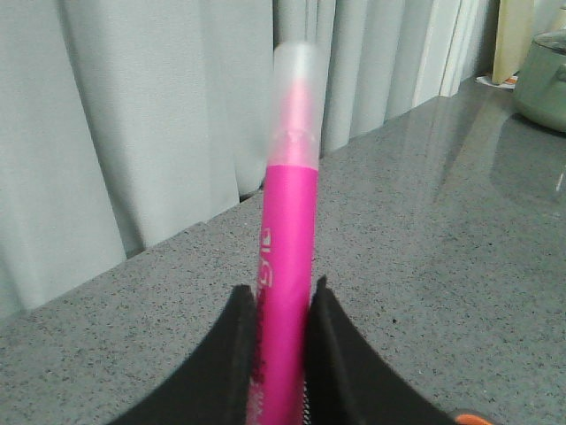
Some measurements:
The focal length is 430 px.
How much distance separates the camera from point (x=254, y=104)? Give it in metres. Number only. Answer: 0.512
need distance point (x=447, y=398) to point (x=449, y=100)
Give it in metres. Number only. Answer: 0.750
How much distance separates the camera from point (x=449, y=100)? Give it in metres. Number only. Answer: 0.930
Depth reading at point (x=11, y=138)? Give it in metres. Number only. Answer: 0.281
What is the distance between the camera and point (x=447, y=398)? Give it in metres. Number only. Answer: 0.306
